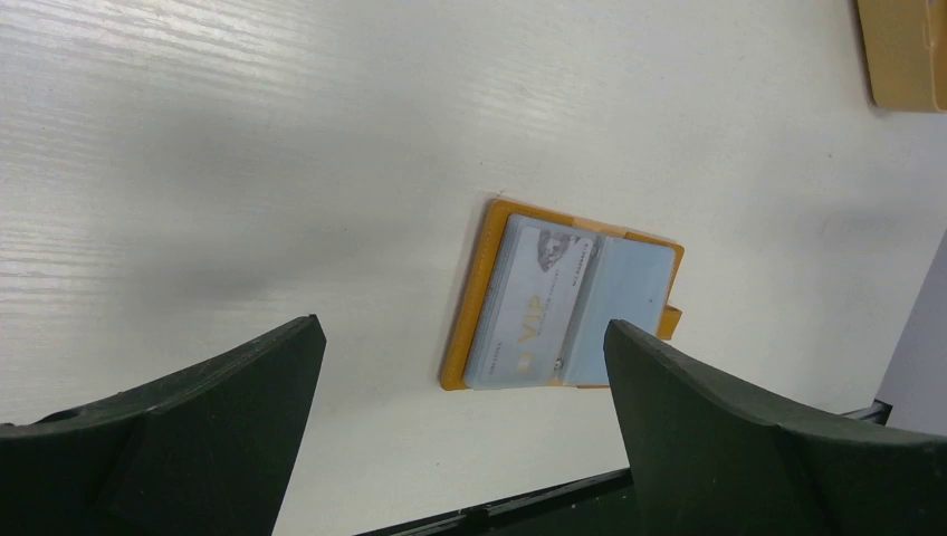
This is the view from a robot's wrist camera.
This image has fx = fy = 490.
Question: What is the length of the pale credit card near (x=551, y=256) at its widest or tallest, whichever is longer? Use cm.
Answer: 8.8 centimeters

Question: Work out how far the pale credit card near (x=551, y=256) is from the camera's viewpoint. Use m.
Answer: 0.255 meters

